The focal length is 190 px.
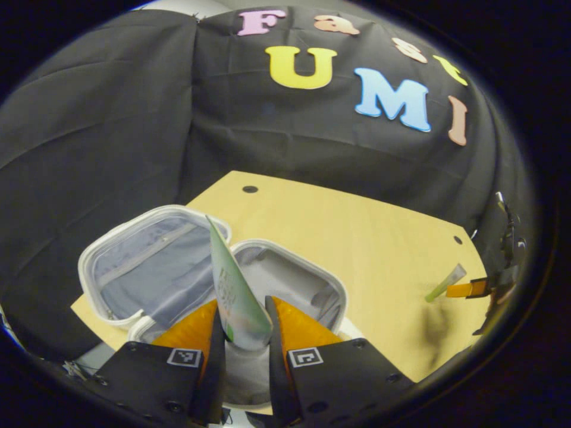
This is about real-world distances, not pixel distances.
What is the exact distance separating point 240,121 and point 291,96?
33.7cm

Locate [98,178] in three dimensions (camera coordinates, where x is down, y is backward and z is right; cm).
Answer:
(-19.3, -52.8, -82.4)

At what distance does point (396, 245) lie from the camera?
520 mm

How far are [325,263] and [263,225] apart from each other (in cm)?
20.8

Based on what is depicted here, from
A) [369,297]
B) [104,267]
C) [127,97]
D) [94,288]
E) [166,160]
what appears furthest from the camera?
[166,160]

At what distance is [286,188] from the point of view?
76.2 centimetres

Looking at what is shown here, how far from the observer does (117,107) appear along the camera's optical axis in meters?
0.481

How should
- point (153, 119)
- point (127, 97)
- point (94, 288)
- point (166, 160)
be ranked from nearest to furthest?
point (94, 288) → point (127, 97) → point (153, 119) → point (166, 160)

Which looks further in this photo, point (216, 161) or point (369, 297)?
point (216, 161)

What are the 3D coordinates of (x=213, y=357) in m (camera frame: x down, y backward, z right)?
(0.075, -0.058, -0.028)

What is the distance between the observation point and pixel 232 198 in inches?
25.11

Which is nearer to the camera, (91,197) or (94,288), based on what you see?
(94,288)

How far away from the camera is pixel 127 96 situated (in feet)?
1.650

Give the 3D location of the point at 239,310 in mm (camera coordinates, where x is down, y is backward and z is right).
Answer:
(58, -86, -22)

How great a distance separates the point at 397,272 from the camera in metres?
0.423

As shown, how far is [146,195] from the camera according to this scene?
87.2 centimetres

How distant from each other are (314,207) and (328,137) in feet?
1.619

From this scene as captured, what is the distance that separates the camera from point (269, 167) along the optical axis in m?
1.043

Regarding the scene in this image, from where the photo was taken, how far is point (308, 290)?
1.054 feet

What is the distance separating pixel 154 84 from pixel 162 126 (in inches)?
12.68

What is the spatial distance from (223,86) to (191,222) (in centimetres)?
99.5

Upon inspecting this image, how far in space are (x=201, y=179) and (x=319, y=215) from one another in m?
0.956

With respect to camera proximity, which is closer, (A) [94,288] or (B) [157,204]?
(A) [94,288]
